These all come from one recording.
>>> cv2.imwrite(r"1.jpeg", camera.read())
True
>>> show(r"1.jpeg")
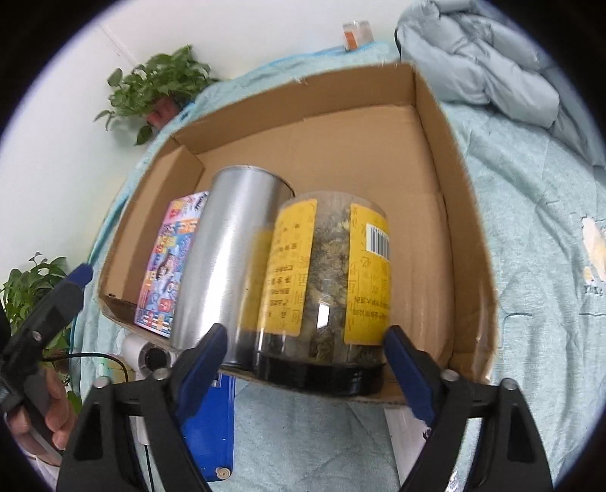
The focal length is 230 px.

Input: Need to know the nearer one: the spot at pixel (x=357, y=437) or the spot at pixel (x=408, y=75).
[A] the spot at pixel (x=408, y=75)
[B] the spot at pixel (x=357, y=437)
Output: B
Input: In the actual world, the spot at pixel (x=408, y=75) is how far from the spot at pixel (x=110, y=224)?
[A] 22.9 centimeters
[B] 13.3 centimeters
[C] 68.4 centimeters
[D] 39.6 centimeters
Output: C
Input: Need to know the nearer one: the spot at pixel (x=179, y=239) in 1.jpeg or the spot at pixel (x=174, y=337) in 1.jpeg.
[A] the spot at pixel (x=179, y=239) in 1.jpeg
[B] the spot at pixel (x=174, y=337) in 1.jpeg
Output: B
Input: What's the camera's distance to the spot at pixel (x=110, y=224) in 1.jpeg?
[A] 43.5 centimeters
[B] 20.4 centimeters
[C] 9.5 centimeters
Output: A
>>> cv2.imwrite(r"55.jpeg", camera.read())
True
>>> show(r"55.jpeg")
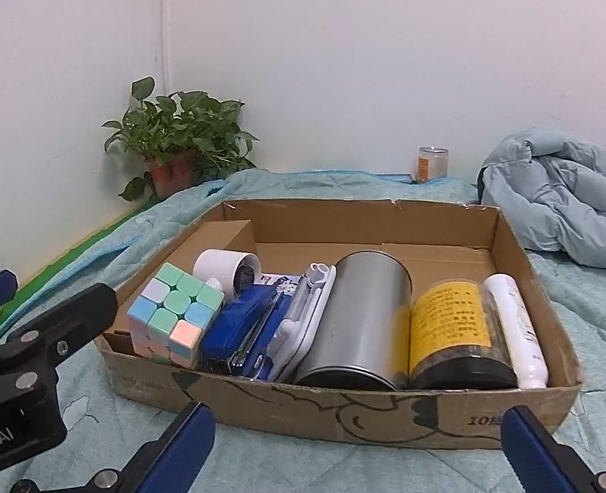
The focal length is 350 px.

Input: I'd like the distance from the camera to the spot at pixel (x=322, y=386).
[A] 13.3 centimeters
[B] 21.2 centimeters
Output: B
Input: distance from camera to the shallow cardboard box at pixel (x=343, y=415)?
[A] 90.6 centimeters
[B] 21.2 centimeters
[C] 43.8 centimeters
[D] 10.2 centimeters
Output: B
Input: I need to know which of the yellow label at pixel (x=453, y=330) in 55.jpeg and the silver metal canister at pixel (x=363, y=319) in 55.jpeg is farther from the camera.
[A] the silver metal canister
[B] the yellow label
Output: A
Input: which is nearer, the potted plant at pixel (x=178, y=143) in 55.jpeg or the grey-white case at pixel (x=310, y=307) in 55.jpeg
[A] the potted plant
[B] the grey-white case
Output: B
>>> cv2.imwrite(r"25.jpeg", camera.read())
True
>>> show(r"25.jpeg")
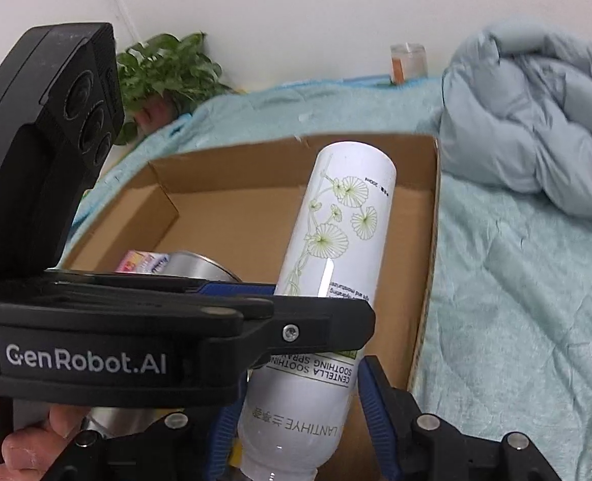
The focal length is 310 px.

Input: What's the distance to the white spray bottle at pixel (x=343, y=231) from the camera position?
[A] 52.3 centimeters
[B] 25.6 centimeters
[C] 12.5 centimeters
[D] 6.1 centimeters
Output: C
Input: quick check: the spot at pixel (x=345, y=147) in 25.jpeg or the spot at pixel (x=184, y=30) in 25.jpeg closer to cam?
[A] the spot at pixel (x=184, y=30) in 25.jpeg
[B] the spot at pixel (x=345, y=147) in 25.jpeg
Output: B
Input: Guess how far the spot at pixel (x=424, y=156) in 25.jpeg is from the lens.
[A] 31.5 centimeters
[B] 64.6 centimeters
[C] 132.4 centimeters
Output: A
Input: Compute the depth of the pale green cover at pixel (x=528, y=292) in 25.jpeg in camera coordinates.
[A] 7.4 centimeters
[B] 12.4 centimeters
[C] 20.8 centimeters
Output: C
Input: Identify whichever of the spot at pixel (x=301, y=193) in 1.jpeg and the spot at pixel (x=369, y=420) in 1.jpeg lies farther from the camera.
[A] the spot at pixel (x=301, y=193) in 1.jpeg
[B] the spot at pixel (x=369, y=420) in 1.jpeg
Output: A
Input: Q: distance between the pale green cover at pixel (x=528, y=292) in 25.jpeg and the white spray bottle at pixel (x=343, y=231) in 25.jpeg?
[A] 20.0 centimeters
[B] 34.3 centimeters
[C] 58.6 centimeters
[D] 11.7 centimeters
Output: A
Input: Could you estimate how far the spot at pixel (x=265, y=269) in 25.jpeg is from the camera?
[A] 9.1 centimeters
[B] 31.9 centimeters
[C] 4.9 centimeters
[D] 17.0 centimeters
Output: B
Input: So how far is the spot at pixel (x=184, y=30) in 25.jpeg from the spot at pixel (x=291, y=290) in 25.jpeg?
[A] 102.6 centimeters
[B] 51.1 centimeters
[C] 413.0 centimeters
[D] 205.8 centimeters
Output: A
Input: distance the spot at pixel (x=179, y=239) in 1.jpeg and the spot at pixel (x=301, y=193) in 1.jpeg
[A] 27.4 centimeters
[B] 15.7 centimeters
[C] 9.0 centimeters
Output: B
